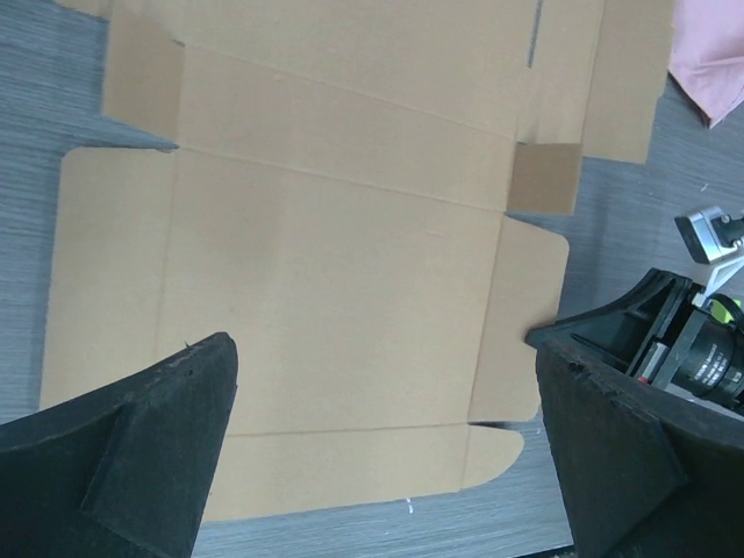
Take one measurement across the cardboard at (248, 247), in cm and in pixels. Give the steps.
Real size ≈ 38.5 cm
Endpoints: (57, 230), (562, 277)
Size in the image = √((562 - 57)² + (277 - 230)²) = 507 px
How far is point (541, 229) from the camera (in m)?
0.439
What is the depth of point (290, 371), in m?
0.352
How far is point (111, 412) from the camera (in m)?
0.085
